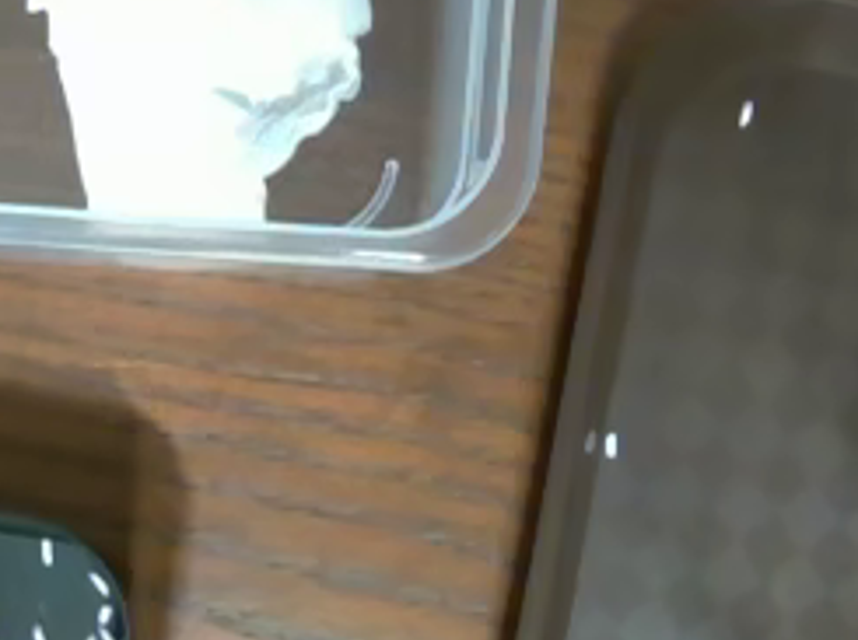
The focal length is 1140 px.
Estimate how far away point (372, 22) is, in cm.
27.4
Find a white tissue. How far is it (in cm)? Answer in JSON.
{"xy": [208, 22], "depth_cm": 24.7}
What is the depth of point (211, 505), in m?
0.275
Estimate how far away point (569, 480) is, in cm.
28.0
